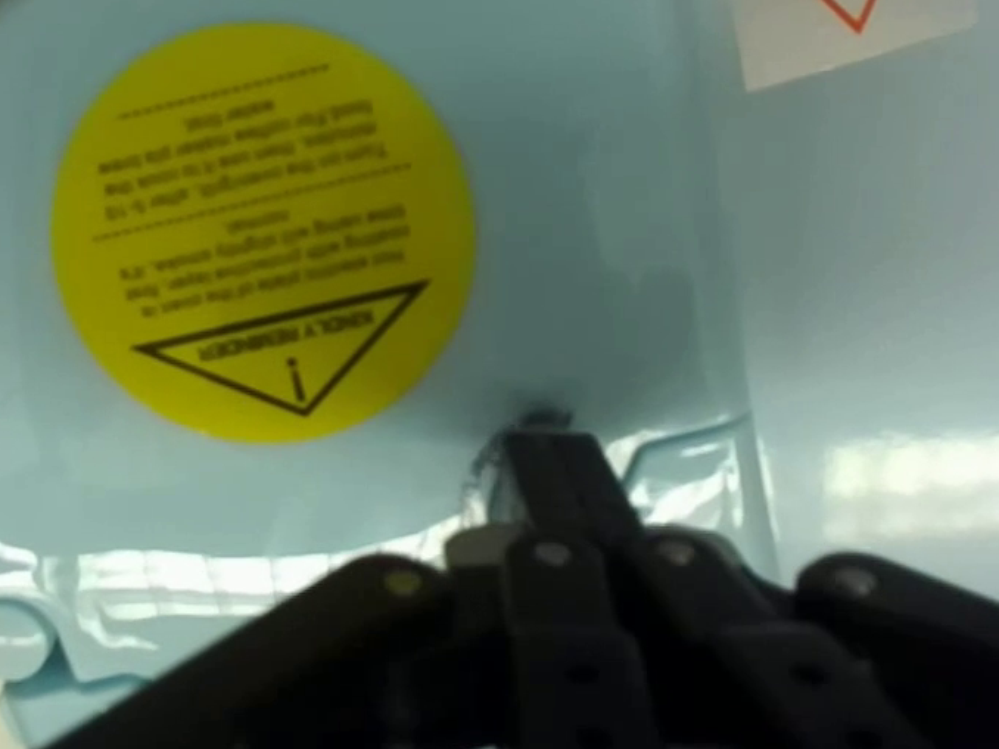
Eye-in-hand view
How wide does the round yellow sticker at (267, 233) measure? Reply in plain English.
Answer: It measures about 0.064 m.
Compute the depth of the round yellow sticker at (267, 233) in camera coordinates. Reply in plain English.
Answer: That's 0.165 m.
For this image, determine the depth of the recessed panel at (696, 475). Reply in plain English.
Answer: Maybe 0.179 m.
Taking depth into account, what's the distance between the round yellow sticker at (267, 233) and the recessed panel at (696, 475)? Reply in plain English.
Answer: My estimate is 0.081 m.
